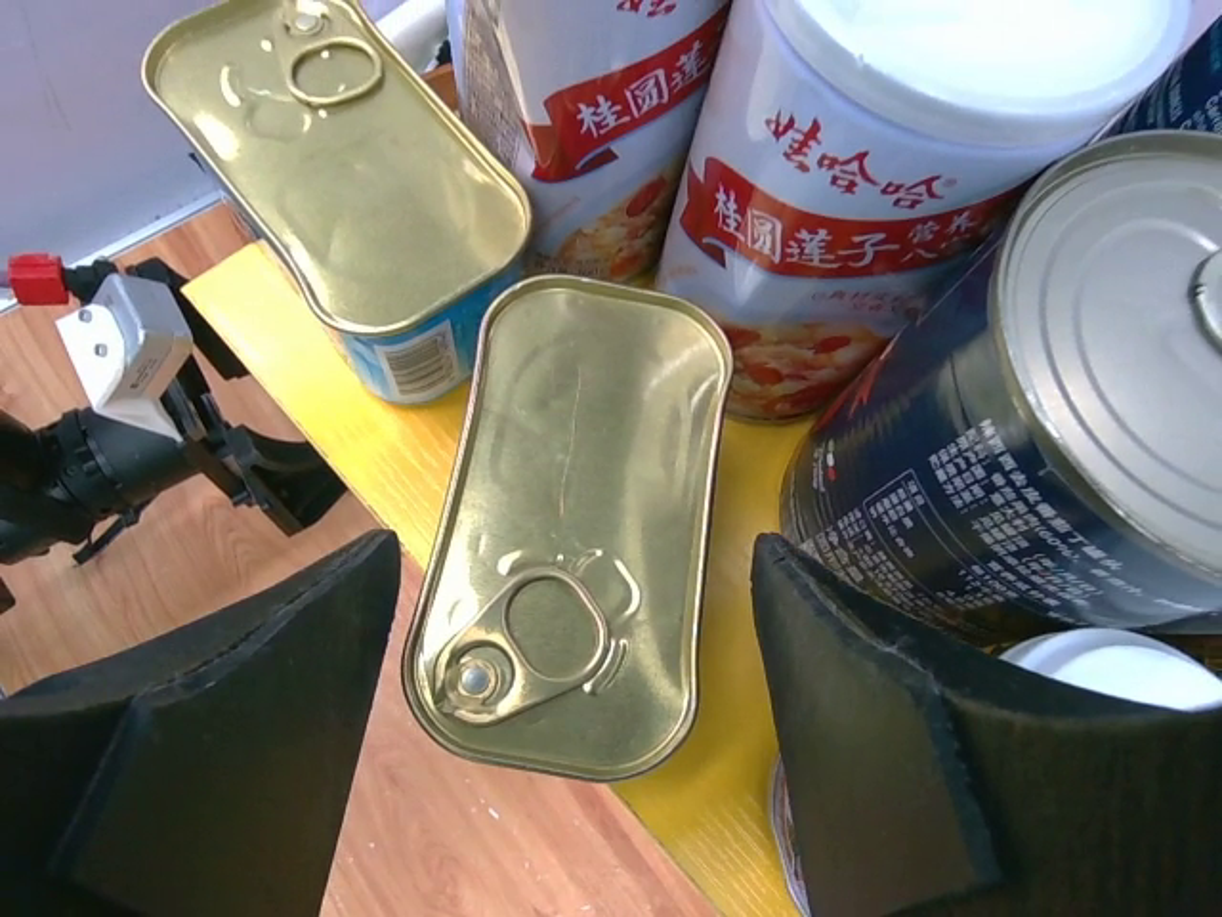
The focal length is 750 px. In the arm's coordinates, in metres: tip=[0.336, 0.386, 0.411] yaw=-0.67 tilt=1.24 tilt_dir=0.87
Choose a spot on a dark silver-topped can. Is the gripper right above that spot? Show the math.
Dark silver-topped can: at (1012, 478)
Where the gripper would land: (573, 550)
Offset right in the picture: about 0.061 m
Offset up in the picture: about 0.000 m
Picture right, in the arm's axes = (cos(yaw), sin(yaw)) = (cos(-0.67), sin(-0.67)) = (0.784, -0.621)
Picture up, in the arm's axes = (-sin(yaw), cos(yaw)) = (0.621, 0.784)
Move = offset right * picture right + offset up * picture up = 0.061 * (0.784, -0.621) + 0.000 * (0.621, 0.784) = (0.048, -0.038) m
New position = tip + move = (0.336, 0.386) + (0.048, -0.038) = (0.384, 0.348) m
Length of the move = sqrt(0.048^2 + (-0.038)^2) = 0.061 m
Lined up (within 0.02 m)? 0.061 >= 0.02, so no
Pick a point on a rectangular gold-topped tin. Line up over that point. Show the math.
Rectangular gold-topped tin: at (396, 220)
Where the gripper would land: (573, 550)
Offset right in the picture: about -0.042 m
Offset up in the picture: about 0.074 m
Picture right, in the arm's axes = (cos(yaw), sin(yaw)) = (cos(-0.67), sin(-0.67)) = (0.784, -0.621)
Picture up, in the arm's axes = (-sin(yaw), cos(yaw)) = (0.621, 0.784)
Move = offset right * picture right + offset up * picture up = -0.042 * (0.784, -0.621) + 0.074 * (0.621, 0.784) = (0.013, 0.084) m
New position = tip + move = (0.336, 0.386) + (0.013, 0.084) = (0.349, 0.470) m
Length of the move = sqrt(0.013^2 + 0.084^2) = 0.085 m
Lined up to begin with (within 0.02 m)? 0.085 >= 0.02, so no
